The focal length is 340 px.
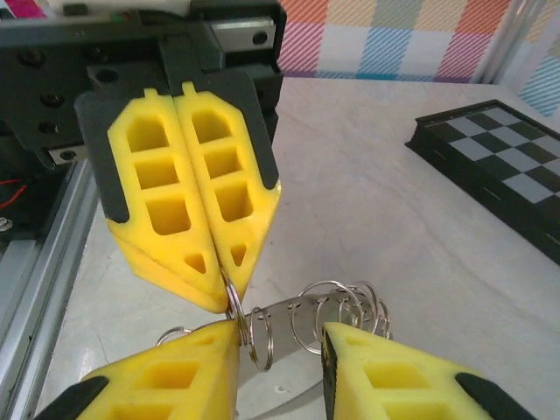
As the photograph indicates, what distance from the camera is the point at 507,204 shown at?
0.387m

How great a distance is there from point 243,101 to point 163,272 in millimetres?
56

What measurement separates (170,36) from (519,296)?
1.219 feet

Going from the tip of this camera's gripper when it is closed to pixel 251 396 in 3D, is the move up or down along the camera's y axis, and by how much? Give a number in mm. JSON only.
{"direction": "down", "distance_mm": 97}

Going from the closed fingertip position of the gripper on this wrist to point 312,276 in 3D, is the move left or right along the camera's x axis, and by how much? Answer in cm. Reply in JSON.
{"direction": "right", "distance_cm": 3.3}

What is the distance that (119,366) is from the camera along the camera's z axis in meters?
0.068

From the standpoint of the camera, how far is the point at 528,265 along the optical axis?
1.165ft

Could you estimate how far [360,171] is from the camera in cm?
44.1

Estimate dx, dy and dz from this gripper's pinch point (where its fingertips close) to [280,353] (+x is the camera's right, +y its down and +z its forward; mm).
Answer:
(2, 75, 173)

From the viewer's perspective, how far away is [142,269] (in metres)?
0.096

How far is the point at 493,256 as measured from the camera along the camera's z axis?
0.358 m

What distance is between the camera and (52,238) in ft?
1.055

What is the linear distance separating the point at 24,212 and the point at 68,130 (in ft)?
0.890

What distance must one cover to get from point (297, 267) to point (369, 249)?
8.0 cm

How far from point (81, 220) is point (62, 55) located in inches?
11.12

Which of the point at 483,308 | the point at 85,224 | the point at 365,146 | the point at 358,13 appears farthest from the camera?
the point at 358,13

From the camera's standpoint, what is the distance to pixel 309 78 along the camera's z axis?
2.042ft

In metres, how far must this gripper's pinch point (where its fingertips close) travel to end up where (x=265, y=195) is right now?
0.041

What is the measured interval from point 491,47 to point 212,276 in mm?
831

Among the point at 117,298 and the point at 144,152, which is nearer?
the point at 144,152

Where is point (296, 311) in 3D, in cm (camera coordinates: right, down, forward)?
(1.7, 8.4, 28.8)

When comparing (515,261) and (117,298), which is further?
(515,261)

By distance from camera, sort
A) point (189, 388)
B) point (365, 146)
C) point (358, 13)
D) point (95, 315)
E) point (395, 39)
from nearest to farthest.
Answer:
1. point (189, 388)
2. point (95, 315)
3. point (365, 146)
4. point (358, 13)
5. point (395, 39)

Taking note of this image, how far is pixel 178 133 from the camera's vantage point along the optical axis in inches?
3.88

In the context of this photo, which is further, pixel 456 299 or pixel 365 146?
pixel 365 146

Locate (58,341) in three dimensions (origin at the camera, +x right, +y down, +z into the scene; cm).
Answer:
(-16.4, 9.8, 25.7)

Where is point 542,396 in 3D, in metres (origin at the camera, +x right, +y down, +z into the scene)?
(0.204, 0.143, 0.262)
